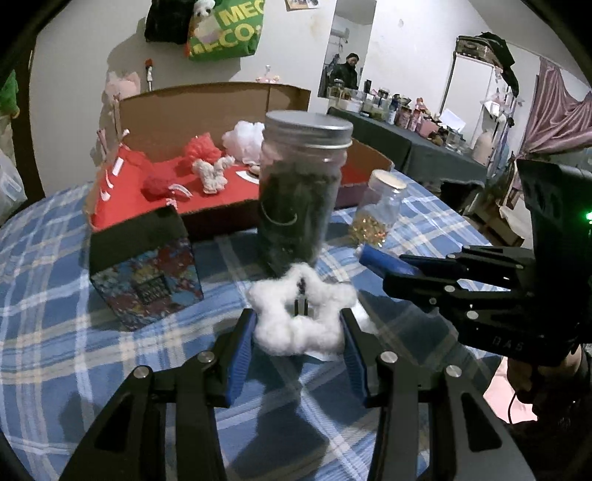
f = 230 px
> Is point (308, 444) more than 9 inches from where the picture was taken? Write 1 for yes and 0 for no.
0
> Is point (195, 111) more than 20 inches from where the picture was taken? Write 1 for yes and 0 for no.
0
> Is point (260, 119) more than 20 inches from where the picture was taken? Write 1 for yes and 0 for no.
0
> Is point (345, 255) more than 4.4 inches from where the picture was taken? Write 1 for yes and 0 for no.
1
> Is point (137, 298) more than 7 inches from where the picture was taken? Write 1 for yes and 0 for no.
0
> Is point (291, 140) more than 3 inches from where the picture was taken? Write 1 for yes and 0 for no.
1
